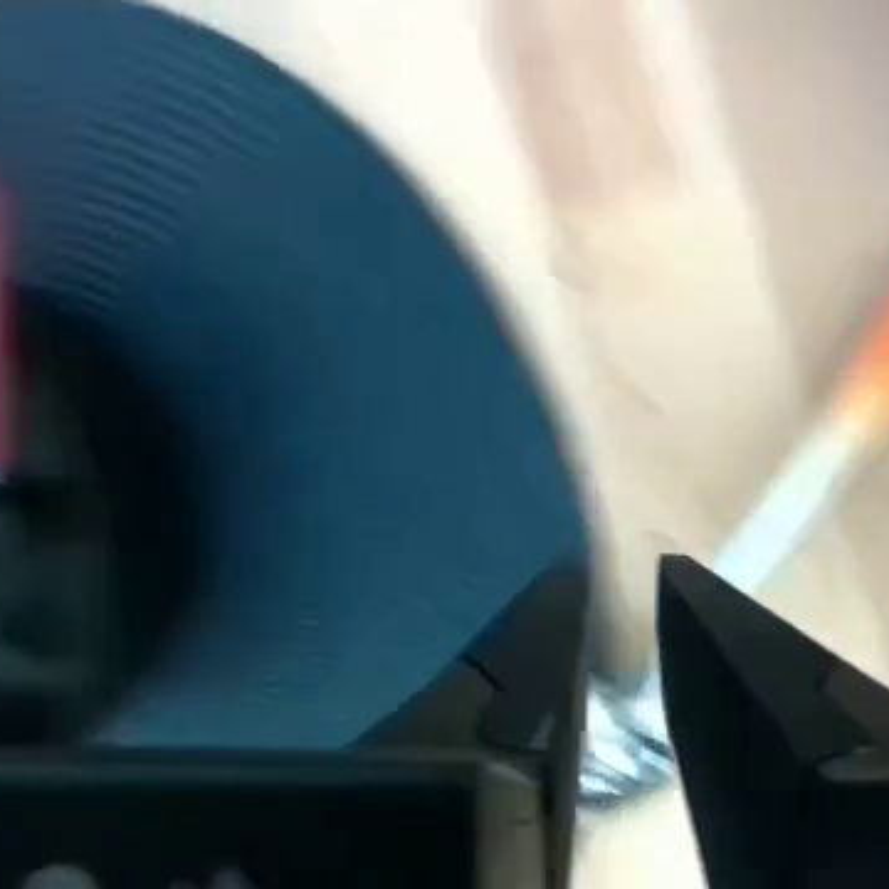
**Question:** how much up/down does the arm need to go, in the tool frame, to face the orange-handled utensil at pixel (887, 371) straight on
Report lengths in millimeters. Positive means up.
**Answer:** +7

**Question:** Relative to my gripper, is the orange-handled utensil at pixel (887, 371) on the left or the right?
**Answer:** right

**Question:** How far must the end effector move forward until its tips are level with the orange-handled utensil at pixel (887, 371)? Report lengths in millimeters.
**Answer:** 95

